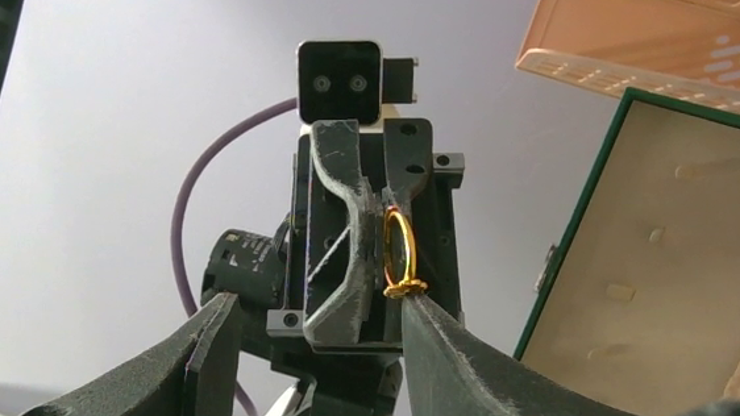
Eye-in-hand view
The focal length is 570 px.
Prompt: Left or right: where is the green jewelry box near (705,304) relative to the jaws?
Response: Right

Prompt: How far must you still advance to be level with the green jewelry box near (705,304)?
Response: About 96 millimeters

